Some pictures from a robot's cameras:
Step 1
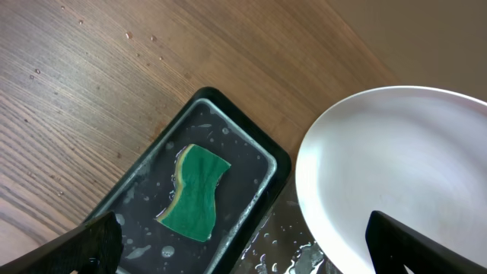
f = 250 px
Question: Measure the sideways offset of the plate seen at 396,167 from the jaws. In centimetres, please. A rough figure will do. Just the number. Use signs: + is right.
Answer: 12

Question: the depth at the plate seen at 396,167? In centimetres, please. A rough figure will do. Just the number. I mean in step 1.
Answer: 20

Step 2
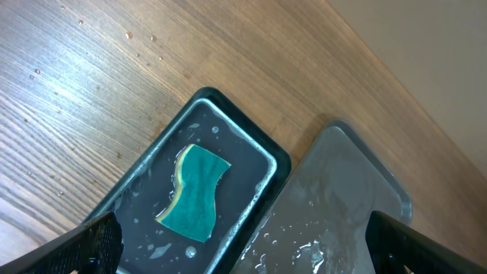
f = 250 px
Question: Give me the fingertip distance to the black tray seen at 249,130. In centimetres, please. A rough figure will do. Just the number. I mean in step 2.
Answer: 30

